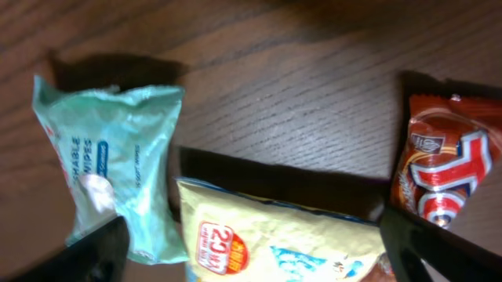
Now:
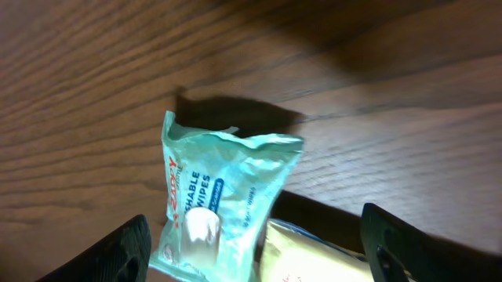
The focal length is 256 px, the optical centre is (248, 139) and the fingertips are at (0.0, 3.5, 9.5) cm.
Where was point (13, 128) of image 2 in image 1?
out of view
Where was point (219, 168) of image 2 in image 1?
[100, 131]
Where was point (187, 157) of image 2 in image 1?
[65, 124]
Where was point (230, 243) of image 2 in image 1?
[127, 205]
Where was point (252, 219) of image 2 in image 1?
[143, 178]
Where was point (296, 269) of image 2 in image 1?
[210, 222]
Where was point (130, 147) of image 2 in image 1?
[20, 125]
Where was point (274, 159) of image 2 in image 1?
[154, 113]
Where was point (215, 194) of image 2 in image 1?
[101, 159]
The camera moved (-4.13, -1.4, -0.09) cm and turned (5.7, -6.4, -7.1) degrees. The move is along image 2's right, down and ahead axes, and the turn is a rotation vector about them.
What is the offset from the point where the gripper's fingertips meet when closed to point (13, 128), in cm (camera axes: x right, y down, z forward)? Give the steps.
In image 1: out of view, so can't triangulate
Depth by eye ≈ 19.5 cm
Right of the camera ≈ -18.2 cm
Down from the camera ≈ -0.9 cm
From the fingertips = (right, down, depth) - fingertips = (-18.2, -0.9, 19.5) - (0.0, 3.5, 9.5) = (-18.2, -4.4, 10.0) cm
Between the fingers? no
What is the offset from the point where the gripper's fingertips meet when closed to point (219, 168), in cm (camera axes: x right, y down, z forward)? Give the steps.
In image 1: (100, 131)
Lens distortion: small
Without the rotation = (100, 131) rotated by (-5.7, 6.4, 7.1) degrees = (137, 141)
Shift in x = 137 - 219 = -82 px
Pixels from centre = 137 - 248 = -111 px
Depth = (focal length * move right - pixels from centre * move ahead) / shift = (256 * (-4.13) - (-111) * (-0.09)) / (-82) = (-1057.28 - 9.99) / (-82) = -1067.27 / (-82) = 13.0 cm
Right of the camera = (x - centre x) * depth / focal length = (219 - 248) * 13.0 / 256 = -1.5 cm
Down from the camera = (y - centre y) * depth / focal length = (168 - 139) * 13.0 / 256 = 1.5 cm
From the fingertips = (right, down, depth) - fingertips = (-1.5, 1.5, 13.0) - (0.0, 3.5, 9.5) = (-1.5, -2.0, 3.5) cm
Between the fingers? no
